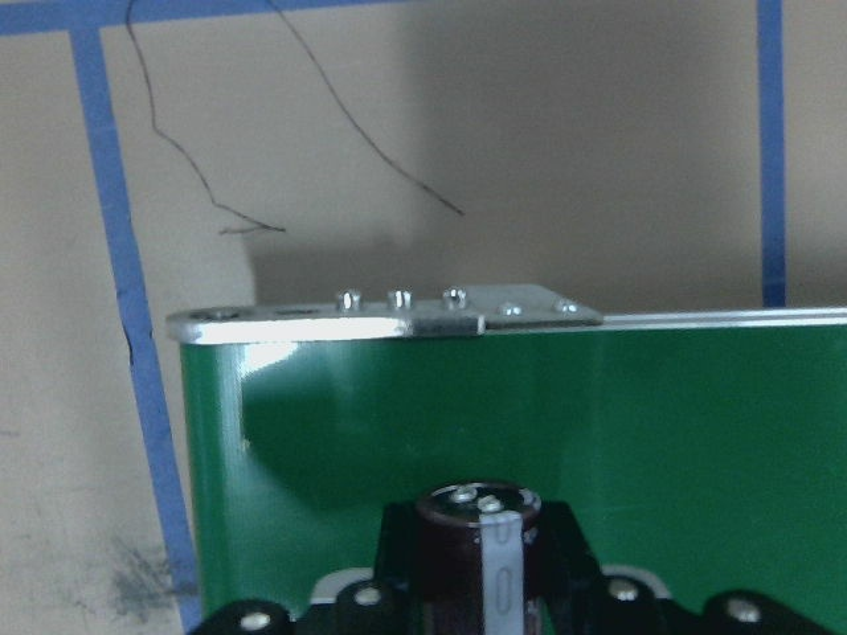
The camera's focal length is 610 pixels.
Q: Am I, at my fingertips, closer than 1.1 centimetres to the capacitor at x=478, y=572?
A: no
